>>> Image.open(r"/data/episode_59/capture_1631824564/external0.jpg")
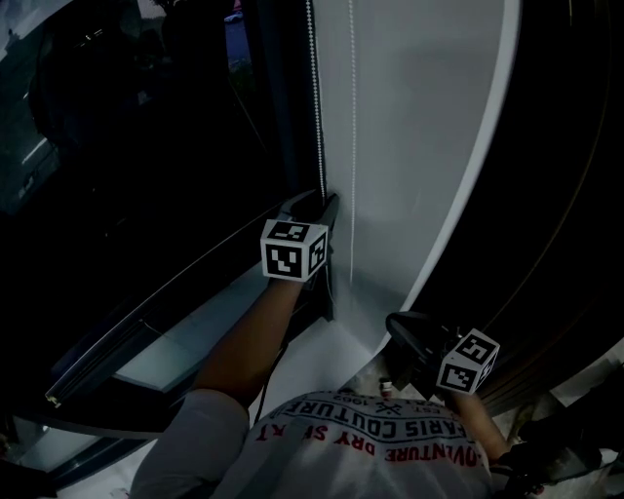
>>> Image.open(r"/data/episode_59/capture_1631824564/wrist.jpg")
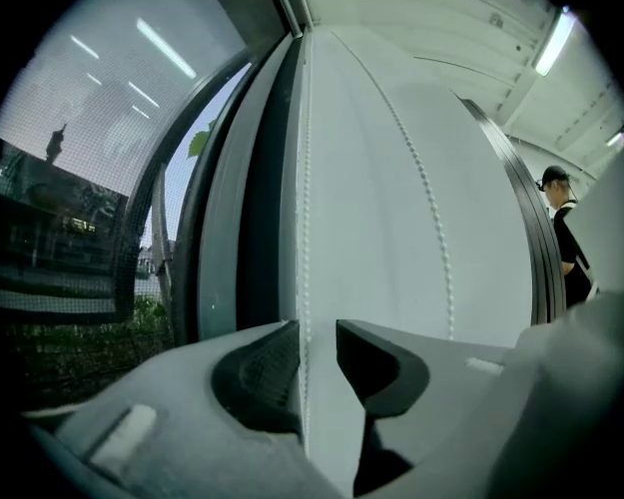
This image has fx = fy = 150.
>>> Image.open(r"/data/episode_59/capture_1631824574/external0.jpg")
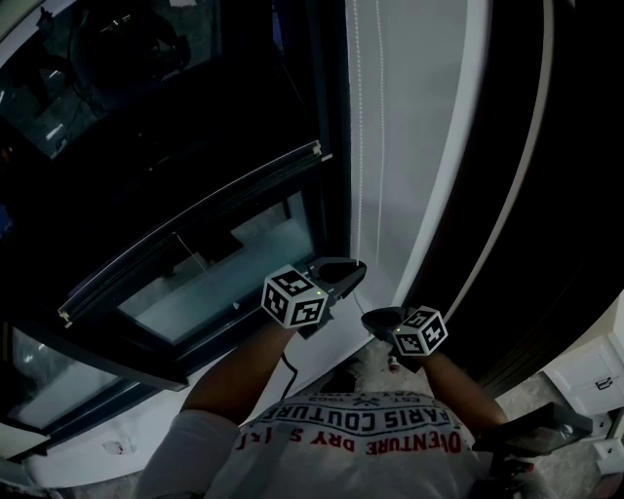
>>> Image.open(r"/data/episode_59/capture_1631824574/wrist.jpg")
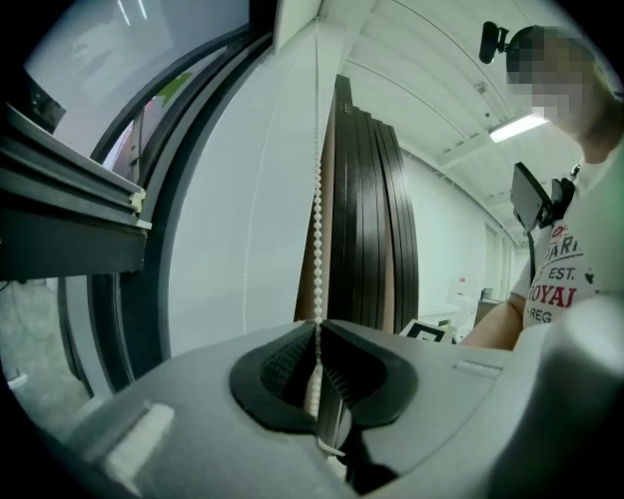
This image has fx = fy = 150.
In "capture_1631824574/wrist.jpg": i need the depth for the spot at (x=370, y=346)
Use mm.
It's 67 millimetres away.
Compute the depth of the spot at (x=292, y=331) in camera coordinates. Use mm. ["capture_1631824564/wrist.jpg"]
It's roughly 96 millimetres from the lens.
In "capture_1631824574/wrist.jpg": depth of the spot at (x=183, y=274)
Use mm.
About 225 millimetres from the camera.
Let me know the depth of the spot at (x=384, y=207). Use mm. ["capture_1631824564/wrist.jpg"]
That's 158 millimetres.
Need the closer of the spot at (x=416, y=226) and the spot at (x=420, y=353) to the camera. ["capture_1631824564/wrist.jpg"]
the spot at (x=420, y=353)
